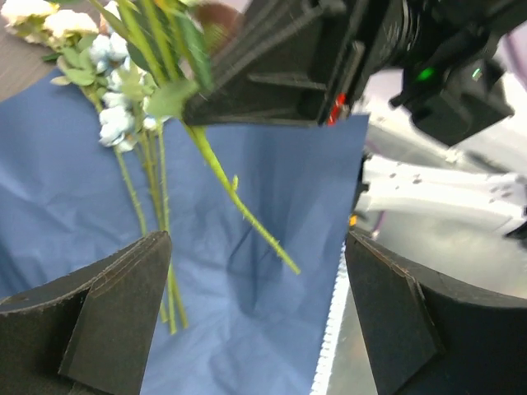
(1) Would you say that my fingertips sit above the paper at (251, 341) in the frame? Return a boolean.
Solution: true
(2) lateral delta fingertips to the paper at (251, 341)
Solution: 0.5 inches to the left
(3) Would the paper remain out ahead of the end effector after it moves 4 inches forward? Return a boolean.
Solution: false
